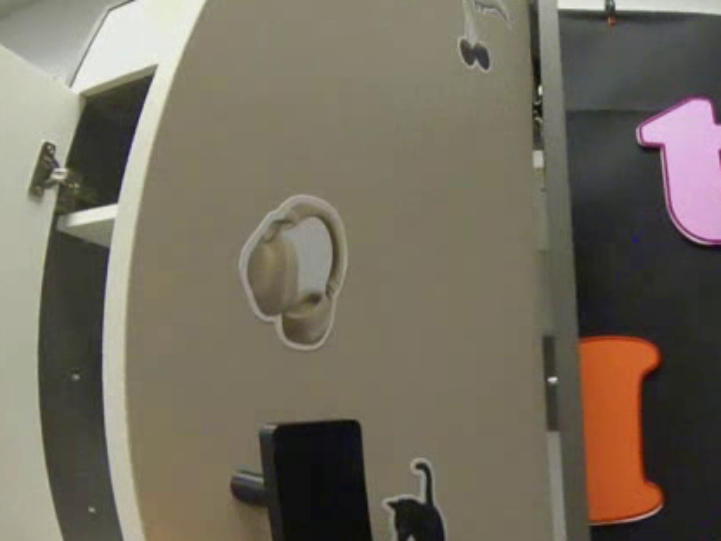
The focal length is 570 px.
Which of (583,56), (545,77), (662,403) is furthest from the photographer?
(583,56)

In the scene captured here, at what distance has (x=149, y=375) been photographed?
0.13m

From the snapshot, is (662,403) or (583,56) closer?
(662,403)

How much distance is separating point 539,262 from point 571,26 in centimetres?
76.4

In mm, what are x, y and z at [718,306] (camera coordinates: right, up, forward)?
(486, -54, 642)

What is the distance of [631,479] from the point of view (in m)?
0.64

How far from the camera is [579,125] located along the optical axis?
2.600ft

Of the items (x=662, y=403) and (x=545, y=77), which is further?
(x=662, y=403)

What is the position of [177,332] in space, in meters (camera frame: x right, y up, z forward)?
(-0.048, -0.016, 0.136)

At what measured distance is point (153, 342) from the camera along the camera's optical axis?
129 mm

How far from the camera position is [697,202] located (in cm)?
68.5

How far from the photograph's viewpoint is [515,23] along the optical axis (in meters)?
0.35

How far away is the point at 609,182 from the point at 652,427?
16.27 inches

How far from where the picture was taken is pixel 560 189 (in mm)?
322

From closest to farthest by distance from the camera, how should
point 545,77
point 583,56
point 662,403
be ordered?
point 545,77, point 662,403, point 583,56

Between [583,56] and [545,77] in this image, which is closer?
[545,77]

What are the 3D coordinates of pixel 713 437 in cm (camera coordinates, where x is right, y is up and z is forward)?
(46.0, -26.2, 60.1)

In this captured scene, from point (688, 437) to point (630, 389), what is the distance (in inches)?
4.55

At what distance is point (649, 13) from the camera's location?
0.81 metres

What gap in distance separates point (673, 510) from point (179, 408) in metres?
0.73

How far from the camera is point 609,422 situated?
26.51 inches

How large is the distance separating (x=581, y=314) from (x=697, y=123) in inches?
15.56

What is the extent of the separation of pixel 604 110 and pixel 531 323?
643 millimetres
